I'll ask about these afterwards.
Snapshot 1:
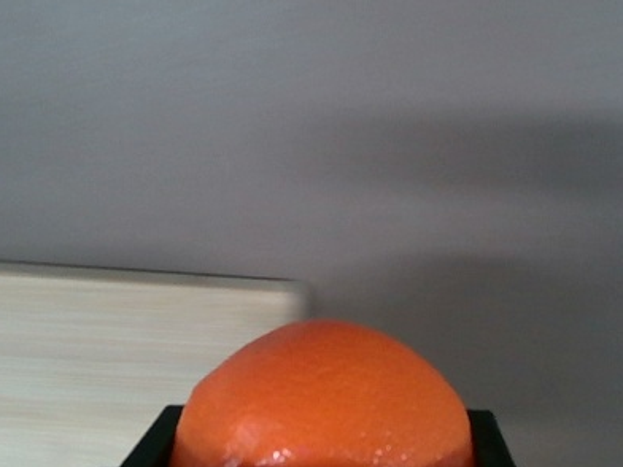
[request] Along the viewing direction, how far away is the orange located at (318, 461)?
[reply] About 12.1 cm
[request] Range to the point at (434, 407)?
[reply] About 13.2 cm
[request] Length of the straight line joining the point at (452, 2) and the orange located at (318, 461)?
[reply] About 18.3 cm
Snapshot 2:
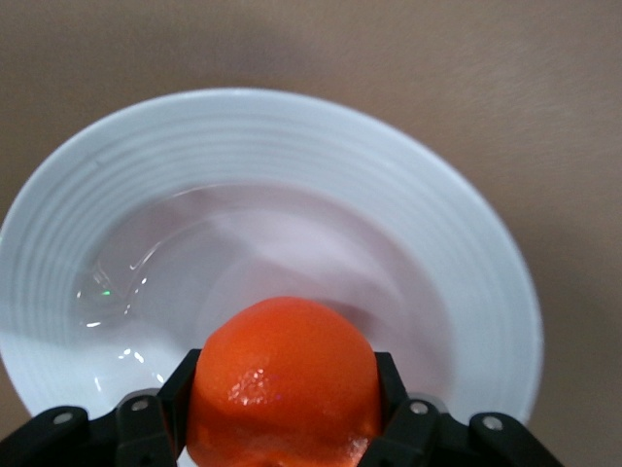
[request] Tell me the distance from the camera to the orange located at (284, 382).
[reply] About 11.2 cm
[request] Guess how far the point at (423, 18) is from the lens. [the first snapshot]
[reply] About 23.5 cm
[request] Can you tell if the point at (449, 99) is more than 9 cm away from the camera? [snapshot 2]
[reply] Yes
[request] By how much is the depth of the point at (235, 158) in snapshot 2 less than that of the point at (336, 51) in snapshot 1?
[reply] 9.5 cm
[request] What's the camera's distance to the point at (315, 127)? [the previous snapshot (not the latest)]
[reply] About 24.9 cm
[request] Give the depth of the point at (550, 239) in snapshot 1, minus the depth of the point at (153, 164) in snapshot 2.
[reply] 10.5 cm
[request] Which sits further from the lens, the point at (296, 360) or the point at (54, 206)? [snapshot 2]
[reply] The point at (54, 206)
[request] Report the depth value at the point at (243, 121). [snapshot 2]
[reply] About 13.9 cm
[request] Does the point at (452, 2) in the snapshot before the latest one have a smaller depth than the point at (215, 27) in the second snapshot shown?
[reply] No
